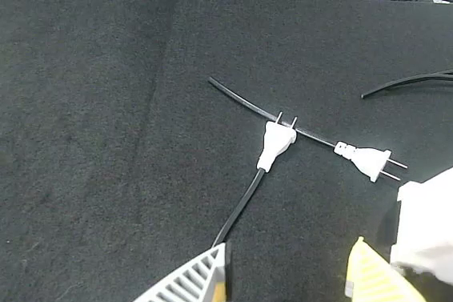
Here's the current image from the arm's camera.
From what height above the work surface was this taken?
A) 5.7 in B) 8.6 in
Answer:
B) 8.6 in
